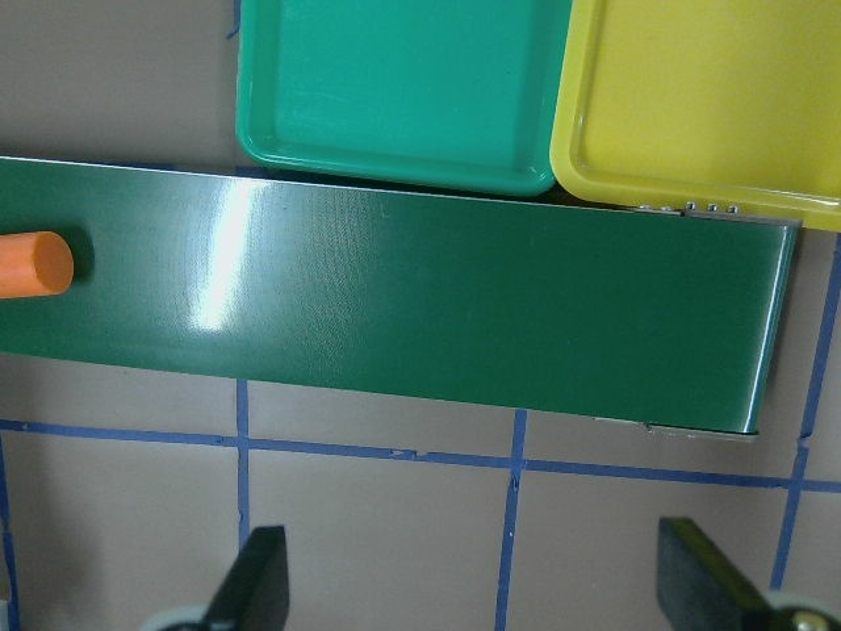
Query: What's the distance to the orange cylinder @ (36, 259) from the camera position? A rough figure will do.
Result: Around 0.42 m.
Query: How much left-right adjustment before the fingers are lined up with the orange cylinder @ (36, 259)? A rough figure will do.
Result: 0.28 m left.
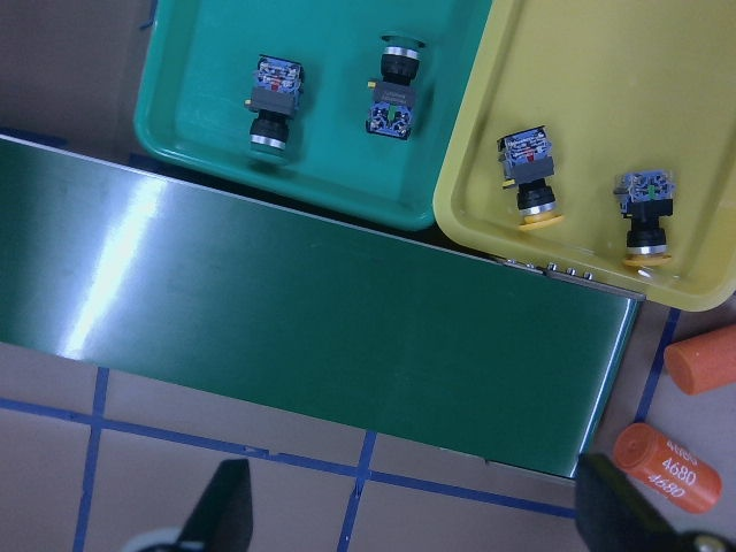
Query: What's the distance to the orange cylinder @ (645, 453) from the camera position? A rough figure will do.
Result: Around 0.46 m.
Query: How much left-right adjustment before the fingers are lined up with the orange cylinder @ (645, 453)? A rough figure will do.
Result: 0.22 m right.
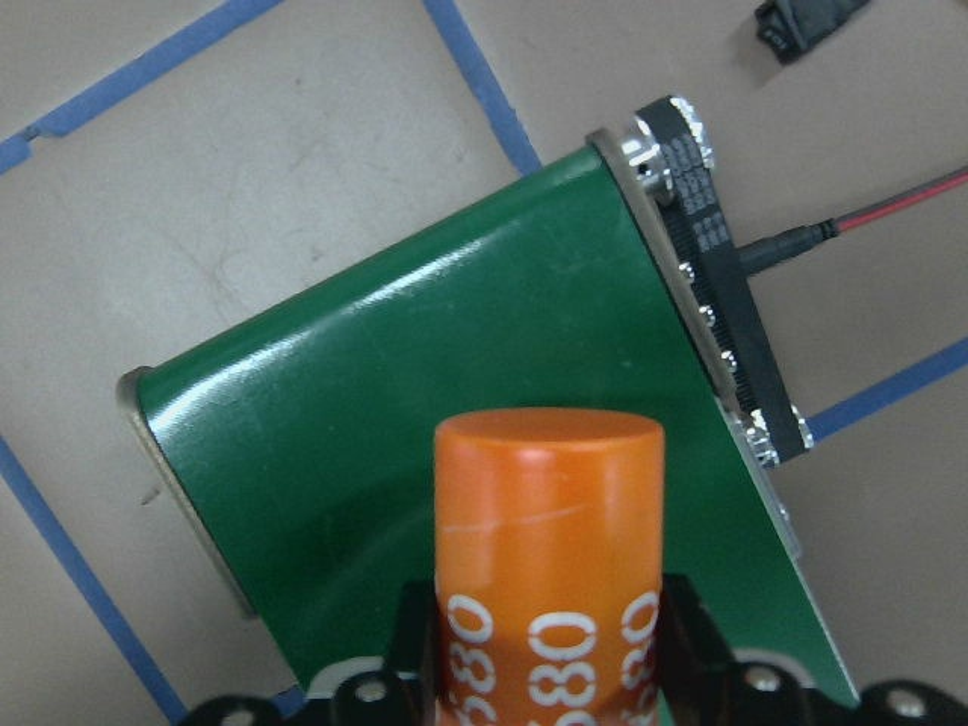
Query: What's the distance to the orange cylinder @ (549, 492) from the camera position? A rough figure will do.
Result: Around 0.13 m.
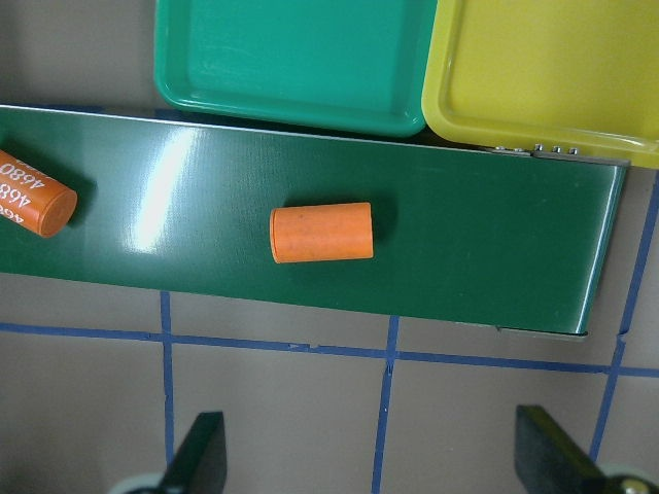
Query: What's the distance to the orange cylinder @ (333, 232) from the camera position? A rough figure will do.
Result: Around 0.38 m.
